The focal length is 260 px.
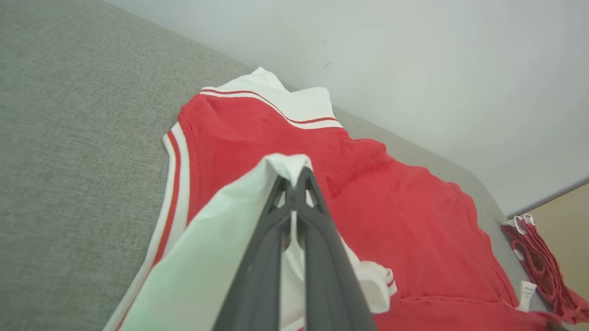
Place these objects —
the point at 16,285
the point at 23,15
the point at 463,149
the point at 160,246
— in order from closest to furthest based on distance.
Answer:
the point at 16,285
the point at 160,246
the point at 23,15
the point at 463,149

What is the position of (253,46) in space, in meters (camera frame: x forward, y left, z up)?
(0.435, 0.072, 0.209)

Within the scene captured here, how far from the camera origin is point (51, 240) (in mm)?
103

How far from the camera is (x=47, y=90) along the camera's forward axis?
14.2 cm

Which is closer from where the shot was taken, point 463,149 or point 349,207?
point 349,207

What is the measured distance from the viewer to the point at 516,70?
53.5 cm

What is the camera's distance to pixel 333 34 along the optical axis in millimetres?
438

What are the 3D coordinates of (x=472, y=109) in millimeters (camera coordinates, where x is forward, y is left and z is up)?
(610, -438, 139)

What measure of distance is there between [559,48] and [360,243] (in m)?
0.66

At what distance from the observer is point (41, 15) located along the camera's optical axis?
0.586 ft

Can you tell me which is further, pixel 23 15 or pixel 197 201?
pixel 23 15

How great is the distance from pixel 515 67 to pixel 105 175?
2.429ft

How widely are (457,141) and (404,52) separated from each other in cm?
35.7

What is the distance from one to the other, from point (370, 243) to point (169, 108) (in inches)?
7.81

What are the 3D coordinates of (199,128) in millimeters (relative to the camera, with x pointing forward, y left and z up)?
(171, 66, 26)

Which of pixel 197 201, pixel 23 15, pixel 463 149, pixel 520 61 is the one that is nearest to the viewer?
pixel 197 201

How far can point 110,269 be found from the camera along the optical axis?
0.360 ft

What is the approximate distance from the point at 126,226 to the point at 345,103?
0.50 metres

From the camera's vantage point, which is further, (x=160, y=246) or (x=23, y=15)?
(x=23, y=15)

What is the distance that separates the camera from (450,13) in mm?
432

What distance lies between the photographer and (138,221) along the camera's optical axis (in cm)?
12.7

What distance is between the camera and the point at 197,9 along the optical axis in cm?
37.9

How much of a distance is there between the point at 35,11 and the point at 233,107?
172 mm
